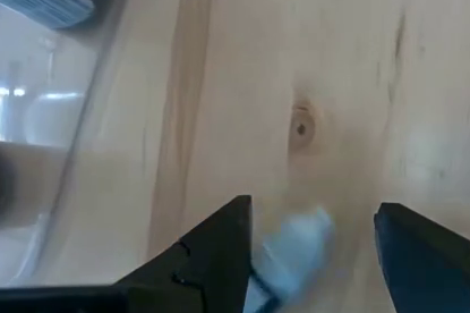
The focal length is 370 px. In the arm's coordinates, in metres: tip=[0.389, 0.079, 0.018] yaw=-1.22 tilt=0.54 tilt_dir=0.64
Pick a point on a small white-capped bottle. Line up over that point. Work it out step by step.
Small white-capped bottle: at (290, 254)
Spot straight below the gripper: (319, 213)
Gap right in the picture ~ -0.010 m
Gap up in the picture ~ -0.013 m
Picture right, in the arm's axes = (cos(yaw), sin(yaw)) = (cos(-1.22), sin(-1.22)) = (0.344, -0.939)
Picture up, in the arm's axes = (-sin(yaw), cos(yaw)) = (0.939, 0.344)
Move = gap right * picture right + gap up * picture up = -0.010 * (0.344, -0.939) + (-0.013) * (0.939, 0.344) = (-0.016, 0.005) m
New position = tip + move = (0.389, 0.079) + (-0.016, 0.005) = (0.373, 0.084) m
Length of the move = sqrt((-0.016)**2 + 0.005**2) = 0.017 m
Lined up before the move (within 0.02 m)? 0.017 < 0.02, so yes
